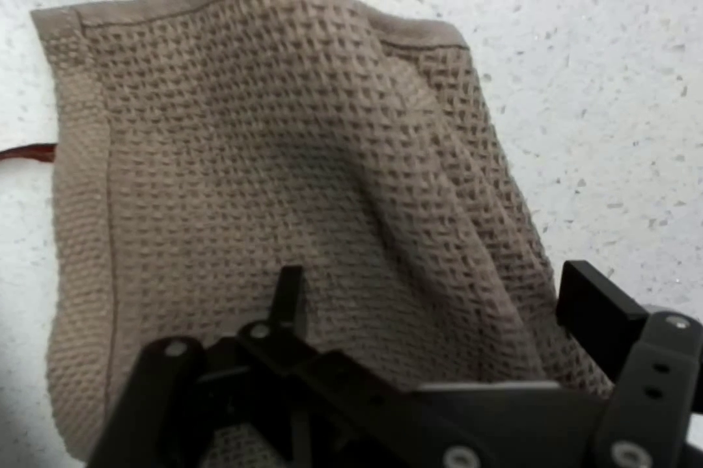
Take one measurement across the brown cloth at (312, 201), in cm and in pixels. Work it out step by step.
Actual size ≈ 14.8 cm
Edge pixels: (56, 235), (510, 175)
Apparent size = √((510 − 56)² + (235 − 175)²) = 458 px
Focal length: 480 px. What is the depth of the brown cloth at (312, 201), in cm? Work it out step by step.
Depth = focal length × actual size / apparent size = 480 × 14.8 / 458 = 15.5 cm
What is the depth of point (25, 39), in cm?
16.5
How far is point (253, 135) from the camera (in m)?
0.152
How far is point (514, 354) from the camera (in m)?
0.147
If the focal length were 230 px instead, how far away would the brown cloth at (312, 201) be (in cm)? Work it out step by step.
Depth = focal length × actual size / apparent size = 230 × 14.8 / 458 = 7.4 cm
